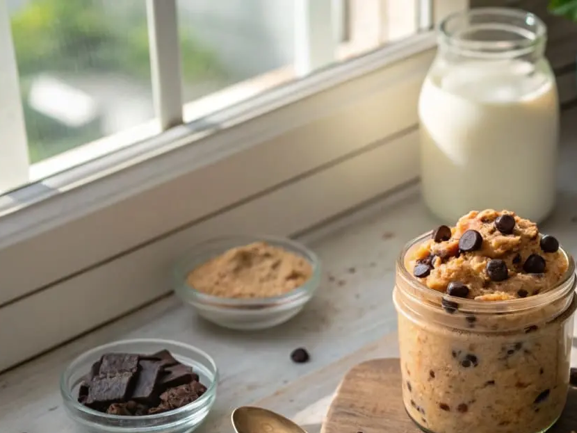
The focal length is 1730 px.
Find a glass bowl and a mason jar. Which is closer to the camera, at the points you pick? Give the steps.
Glass bowl: pixel (139, 423), depth ≈ 84.2 cm
Mason jar: pixel (489, 116), depth ≈ 101.2 cm
Comparison: 84.2 < 101.2
Closer: glass bowl
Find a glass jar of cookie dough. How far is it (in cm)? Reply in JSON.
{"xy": [485, 330], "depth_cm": 80.4}
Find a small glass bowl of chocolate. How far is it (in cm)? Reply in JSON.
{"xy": [139, 391], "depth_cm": 85.7}
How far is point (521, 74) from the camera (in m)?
1.03
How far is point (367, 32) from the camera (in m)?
1.13
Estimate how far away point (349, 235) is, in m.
1.07
